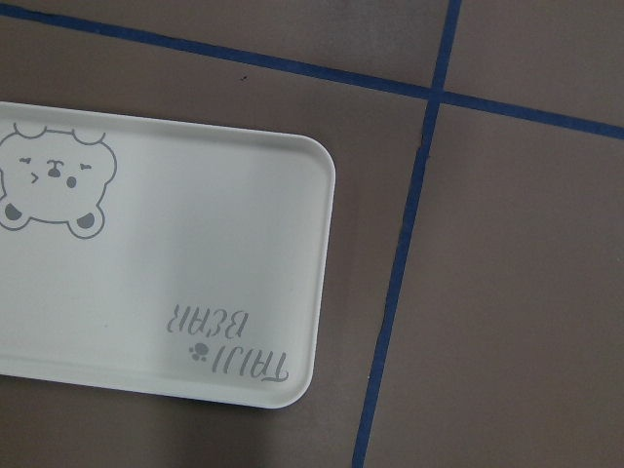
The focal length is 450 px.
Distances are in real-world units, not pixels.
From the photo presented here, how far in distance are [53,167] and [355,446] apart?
1.124 feet

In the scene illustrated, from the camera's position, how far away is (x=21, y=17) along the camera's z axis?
1.242 feet

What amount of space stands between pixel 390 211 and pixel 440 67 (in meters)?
0.127

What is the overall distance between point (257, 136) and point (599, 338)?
329 millimetres

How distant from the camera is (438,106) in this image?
37.5 cm

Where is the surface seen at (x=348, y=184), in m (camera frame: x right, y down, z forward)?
(0.029, -0.040, 0.375)

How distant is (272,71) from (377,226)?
0.156m

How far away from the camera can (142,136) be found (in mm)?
375

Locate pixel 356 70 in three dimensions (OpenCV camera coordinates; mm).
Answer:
(36, -135, 376)

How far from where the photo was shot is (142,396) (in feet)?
1.230

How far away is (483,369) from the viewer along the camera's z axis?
374mm

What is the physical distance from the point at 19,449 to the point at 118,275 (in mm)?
170

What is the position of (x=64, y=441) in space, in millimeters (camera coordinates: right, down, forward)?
(-208, 175, 376)

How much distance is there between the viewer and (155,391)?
36.9 cm

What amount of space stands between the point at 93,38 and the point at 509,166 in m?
0.364

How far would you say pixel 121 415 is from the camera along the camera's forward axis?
1.231 ft

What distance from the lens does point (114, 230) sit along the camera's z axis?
37.6cm

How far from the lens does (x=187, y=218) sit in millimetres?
375
